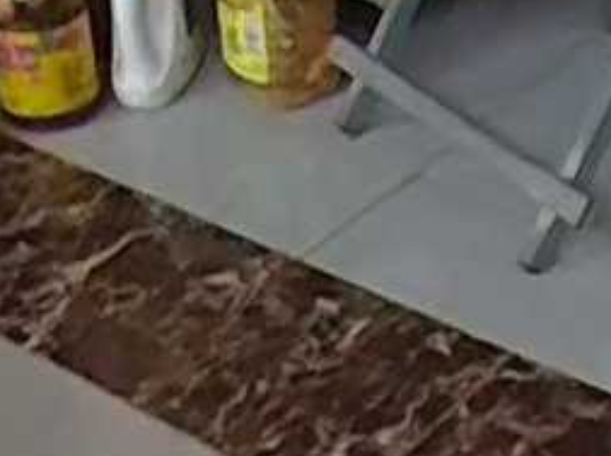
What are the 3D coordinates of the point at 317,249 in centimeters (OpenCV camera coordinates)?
(1.2, 2.1, 136.6)

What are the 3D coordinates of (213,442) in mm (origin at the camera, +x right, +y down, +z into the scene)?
(-73, 171, 1154)

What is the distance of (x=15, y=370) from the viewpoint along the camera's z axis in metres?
1.23

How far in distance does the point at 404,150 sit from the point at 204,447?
39.6cm

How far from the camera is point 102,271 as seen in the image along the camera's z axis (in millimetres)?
1338

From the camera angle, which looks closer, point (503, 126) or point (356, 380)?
point (356, 380)

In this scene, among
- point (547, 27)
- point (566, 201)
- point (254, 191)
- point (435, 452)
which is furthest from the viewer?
point (547, 27)

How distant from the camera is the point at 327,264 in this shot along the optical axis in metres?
1.36

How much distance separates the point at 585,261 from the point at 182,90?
493 mm

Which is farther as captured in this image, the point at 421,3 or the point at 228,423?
the point at 421,3

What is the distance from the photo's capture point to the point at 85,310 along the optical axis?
1.28 meters

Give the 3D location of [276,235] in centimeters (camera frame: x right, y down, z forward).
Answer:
(-2.8, 0.7, 140.4)

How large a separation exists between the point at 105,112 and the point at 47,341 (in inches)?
15.30

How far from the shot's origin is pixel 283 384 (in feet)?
3.96

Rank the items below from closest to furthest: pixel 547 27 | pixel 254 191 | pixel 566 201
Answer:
pixel 566 201 < pixel 254 191 < pixel 547 27

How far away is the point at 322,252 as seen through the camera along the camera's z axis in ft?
4.49

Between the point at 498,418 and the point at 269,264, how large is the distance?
0.29 meters

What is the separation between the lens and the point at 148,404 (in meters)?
1.20

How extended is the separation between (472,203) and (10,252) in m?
0.44

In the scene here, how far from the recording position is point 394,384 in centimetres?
121.9

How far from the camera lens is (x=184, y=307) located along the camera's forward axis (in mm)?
1281

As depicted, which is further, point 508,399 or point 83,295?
point 83,295

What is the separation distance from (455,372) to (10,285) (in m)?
0.42
